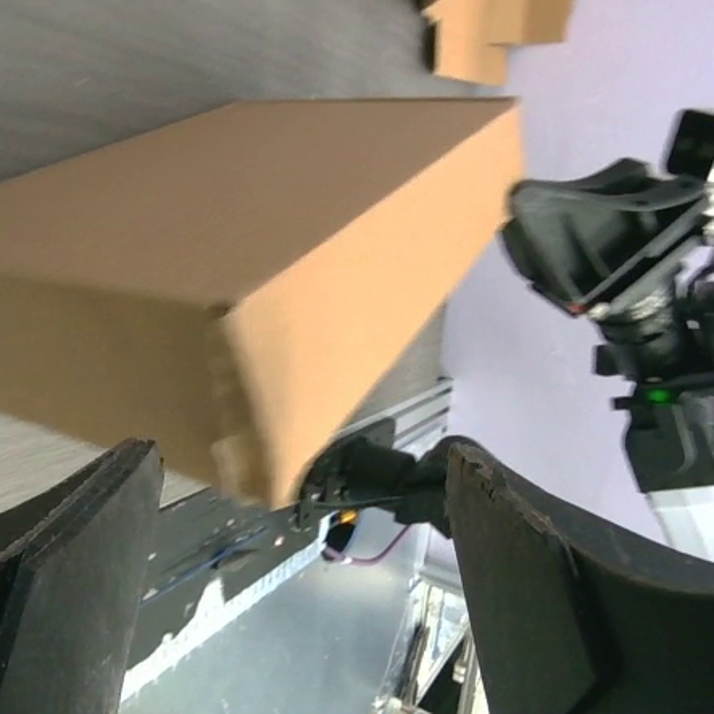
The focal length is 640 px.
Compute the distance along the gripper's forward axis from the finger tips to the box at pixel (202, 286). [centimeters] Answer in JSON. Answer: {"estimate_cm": 3.9}
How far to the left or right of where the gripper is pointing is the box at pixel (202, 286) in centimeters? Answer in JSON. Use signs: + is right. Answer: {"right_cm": -2.5}
